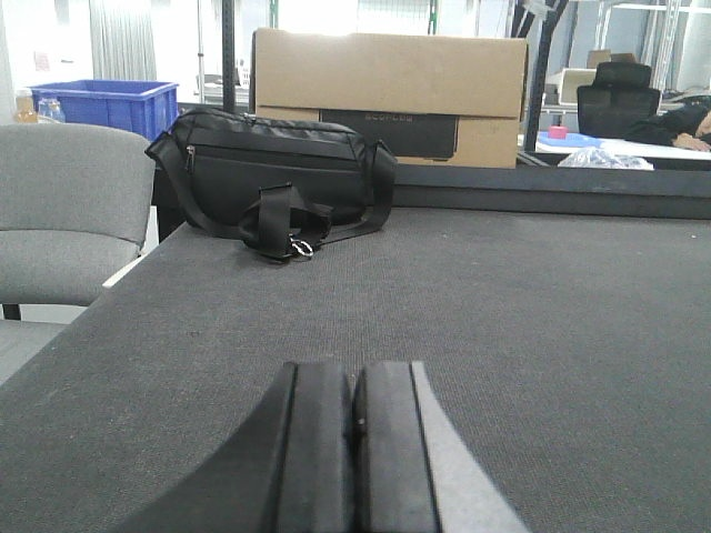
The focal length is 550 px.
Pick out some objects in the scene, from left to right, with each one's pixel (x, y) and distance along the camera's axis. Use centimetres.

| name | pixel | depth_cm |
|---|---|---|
| plastic bottle | [43, 113] | 135.0 |
| plastic bottle | [56, 112] | 136.0 |
| gray chair | [74, 199] | 115.1 |
| blue plastic crate | [143, 108] | 140.6 |
| black sling bag | [286, 189] | 68.8 |
| large cardboard box | [432, 100] | 89.6 |

